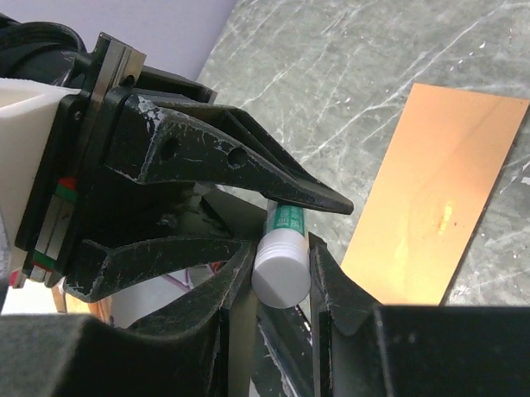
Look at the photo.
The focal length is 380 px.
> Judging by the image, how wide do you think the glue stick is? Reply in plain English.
Around 18 mm across.
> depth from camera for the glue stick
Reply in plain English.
Somewhere near 123 mm.
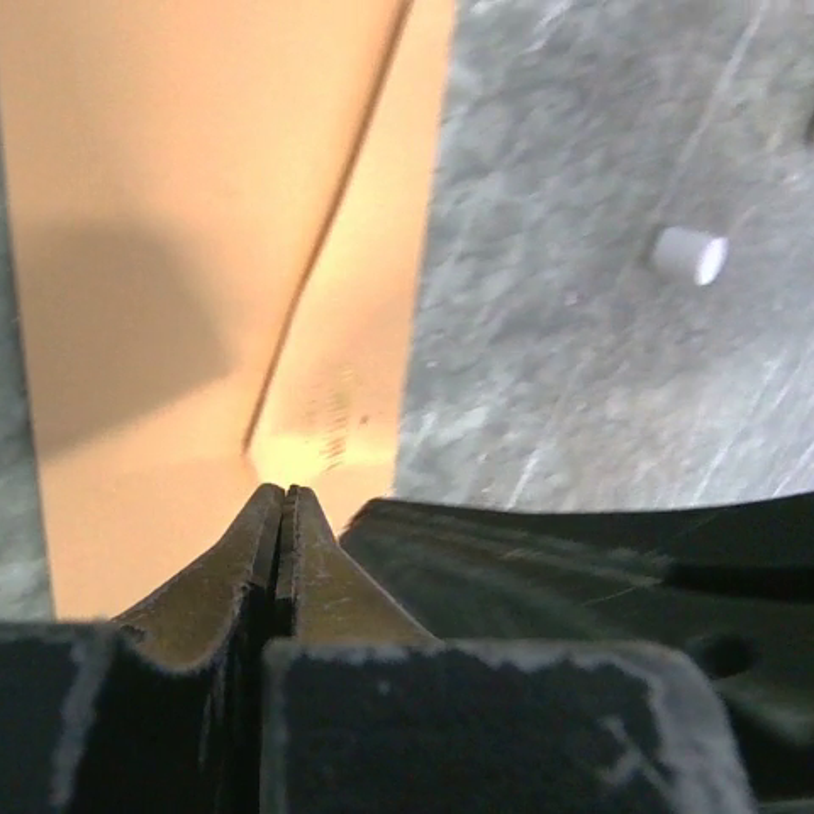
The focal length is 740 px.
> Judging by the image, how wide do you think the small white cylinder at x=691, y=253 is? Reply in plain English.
Around 27 mm across.
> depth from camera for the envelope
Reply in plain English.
Somewhere near 157 mm.
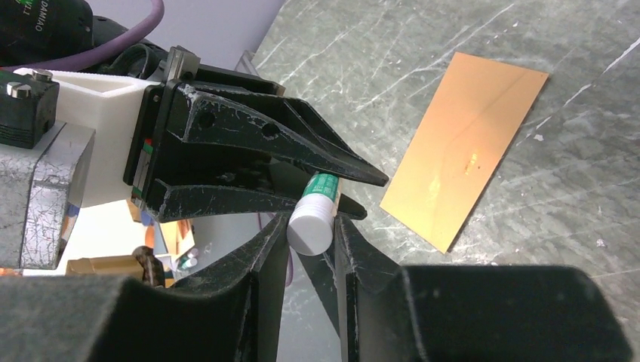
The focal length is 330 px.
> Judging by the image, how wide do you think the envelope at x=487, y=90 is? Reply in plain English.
Around 106 mm across.
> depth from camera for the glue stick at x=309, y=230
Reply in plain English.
Somewhere near 133 mm.
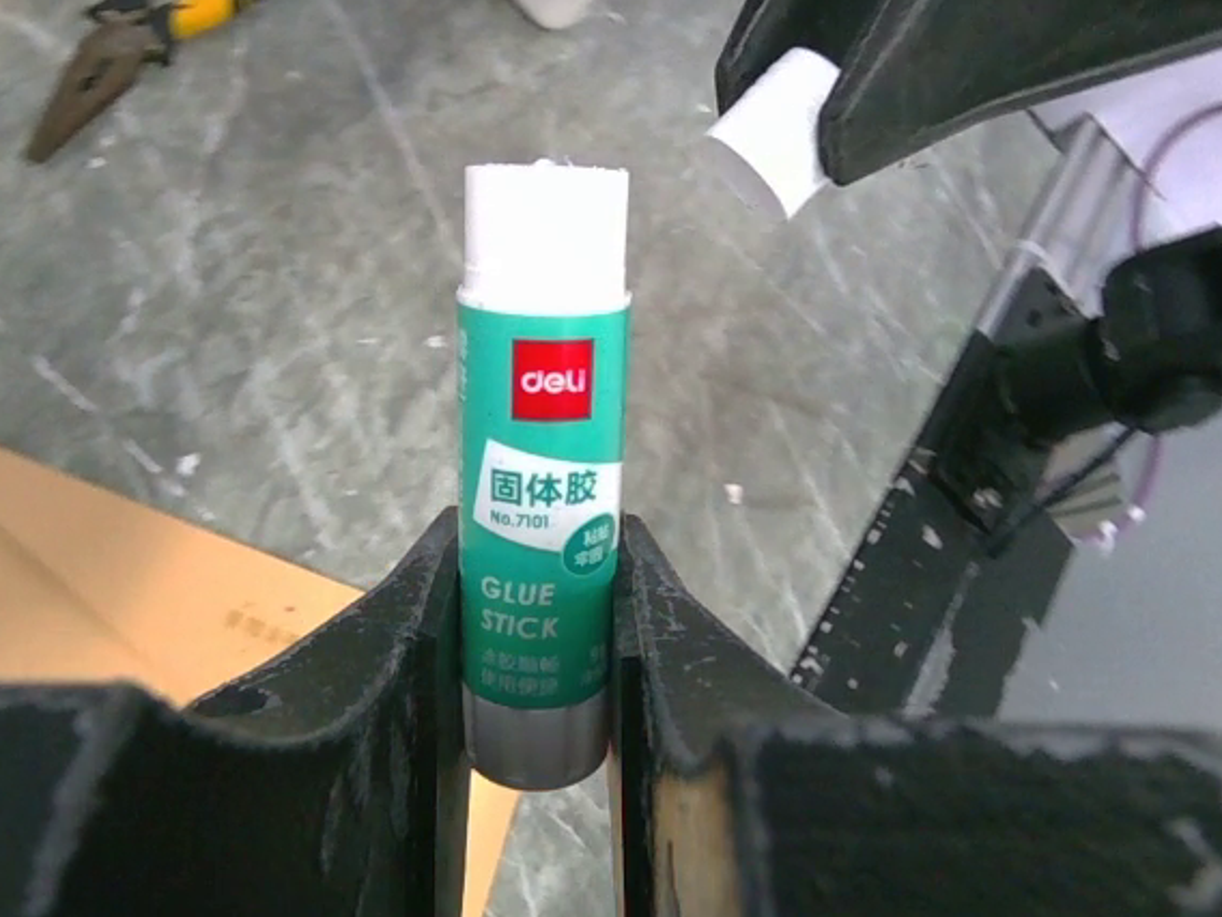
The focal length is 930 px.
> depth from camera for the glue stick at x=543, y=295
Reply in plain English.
Somewhere near 95 mm.
